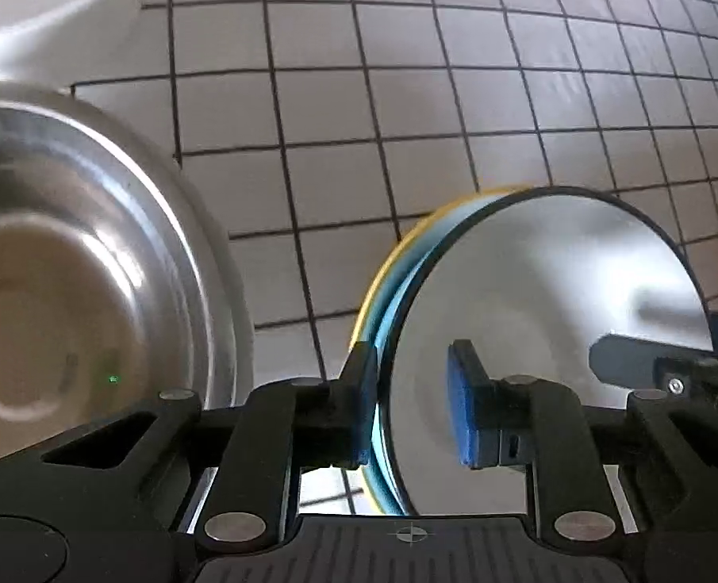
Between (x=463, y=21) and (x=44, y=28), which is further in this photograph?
(x=463, y=21)

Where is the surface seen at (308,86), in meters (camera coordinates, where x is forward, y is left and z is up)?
(0.272, 0.025, 0.096)

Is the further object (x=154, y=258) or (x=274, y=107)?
(x=274, y=107)

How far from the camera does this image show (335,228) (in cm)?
26.7

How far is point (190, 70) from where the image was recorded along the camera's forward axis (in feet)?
0.836

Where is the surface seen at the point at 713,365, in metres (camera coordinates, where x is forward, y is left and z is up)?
(0.166, -0.111, -0.027)

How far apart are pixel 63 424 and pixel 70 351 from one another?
0.029 m

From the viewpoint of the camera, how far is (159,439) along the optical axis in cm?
8.4

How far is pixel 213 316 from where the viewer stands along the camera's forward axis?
0.630 feet

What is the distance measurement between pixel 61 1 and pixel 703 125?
1.344 ft

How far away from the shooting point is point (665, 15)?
36.9 cm

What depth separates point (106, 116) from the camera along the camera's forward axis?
0.184 m

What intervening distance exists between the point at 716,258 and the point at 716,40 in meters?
0.190

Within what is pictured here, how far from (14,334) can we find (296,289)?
4.79 inches

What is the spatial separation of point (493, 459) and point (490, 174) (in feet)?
0.706

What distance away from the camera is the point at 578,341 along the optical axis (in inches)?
8.23

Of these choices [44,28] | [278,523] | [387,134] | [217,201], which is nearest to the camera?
[278,523]

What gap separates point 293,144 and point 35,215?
0.120 m

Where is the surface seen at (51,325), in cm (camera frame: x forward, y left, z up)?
(21.4, 12.1, -1.7)

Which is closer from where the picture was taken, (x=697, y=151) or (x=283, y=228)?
(x=283, y=228)

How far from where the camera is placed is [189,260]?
0.191 metres

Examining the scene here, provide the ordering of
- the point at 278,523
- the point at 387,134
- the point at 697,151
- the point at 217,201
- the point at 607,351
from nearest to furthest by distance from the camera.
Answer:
the point at 278,523
the point at 607,351
the point at 217,201
the point at 387,134
the point at 697,151

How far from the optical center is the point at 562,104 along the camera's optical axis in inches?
12.60
